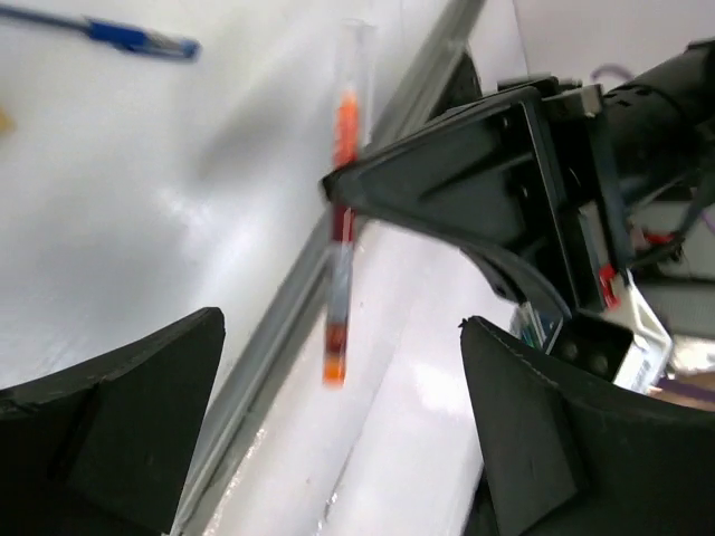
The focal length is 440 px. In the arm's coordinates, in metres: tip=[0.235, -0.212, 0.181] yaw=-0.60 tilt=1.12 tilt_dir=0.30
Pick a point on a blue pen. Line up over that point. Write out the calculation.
Blue pen: at (132, 39)
Going straight down, the gripper lands at: (115, 280)
Error right in the picture ≈ 0.010 m
Error up in the picture ≈ 0.135 m
Picture right, in the arm's axes = (cos(yaw), sin(yaw)) = (cos(-0.60), sin(-0.60)) = (0.825, -0.565)
Picture up, in the arm's axes = (-sin(yaw), cos(yaw)) = (0.565, 0.825)
Move = error right × picture right + error up × picture up = 0.010 × (0.825, -0.565) + 0.135 × (0.565, 0.825) = (0.085, 0.106) m
New position = tip + move = (0.235, -0.212) + (0.085, 0.106) = (0.320, -0.106) m
Length of the move = √(0.085² + 0.106²) = 0.136 m
Already lined up (within 0.02 m)? 0.136 ≥ 0.02, so no
